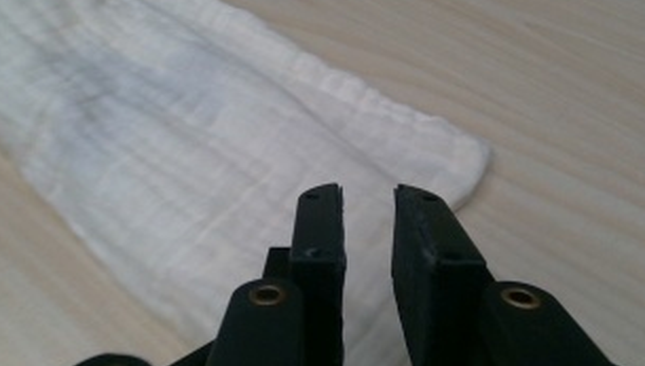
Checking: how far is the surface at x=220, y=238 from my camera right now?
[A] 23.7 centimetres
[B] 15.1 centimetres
B

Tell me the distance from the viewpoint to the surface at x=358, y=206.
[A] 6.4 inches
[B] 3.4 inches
A

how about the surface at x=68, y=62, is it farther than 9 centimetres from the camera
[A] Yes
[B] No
A

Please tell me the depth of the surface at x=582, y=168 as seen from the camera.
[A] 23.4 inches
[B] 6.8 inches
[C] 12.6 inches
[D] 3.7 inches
B

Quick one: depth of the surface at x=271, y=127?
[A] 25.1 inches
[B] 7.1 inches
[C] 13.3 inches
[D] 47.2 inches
B

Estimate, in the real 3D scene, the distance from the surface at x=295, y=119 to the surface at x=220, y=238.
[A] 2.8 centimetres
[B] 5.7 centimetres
B

